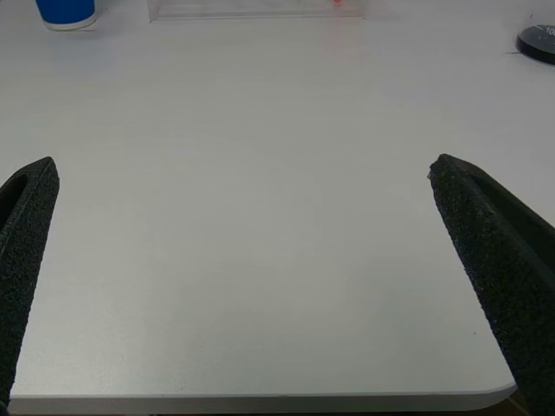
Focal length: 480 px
pixel column 138, row 89 camera distance	0.39 metres
pixel column 263, row 389 or pixel column 456, row 17 in front	pixel column 263, row 389
pixel column 408, row 255 distance to camera	0.28 metres
